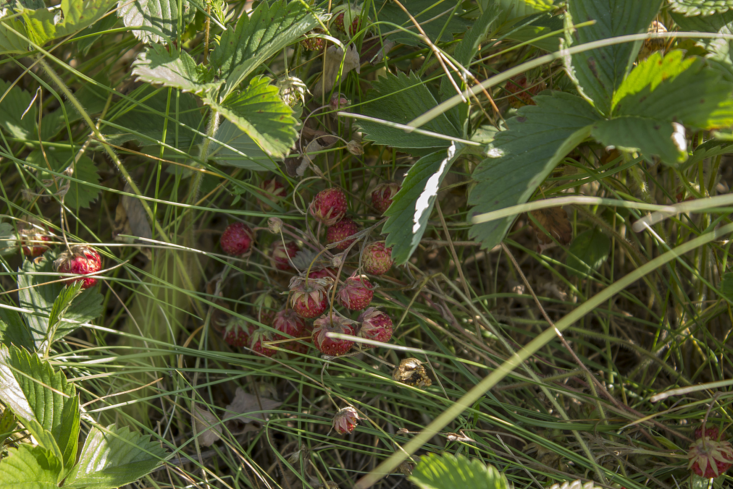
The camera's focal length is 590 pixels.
Can you estimate how wide the wild strawberry at pixel 79,264 actually is? -> 1.2 centimeters
How long would a straight line from the dry brown leaf at pixel 249,407 to the wild strawberry at pixel 79,264 be? -> My estimate is 7.2 centimeters.
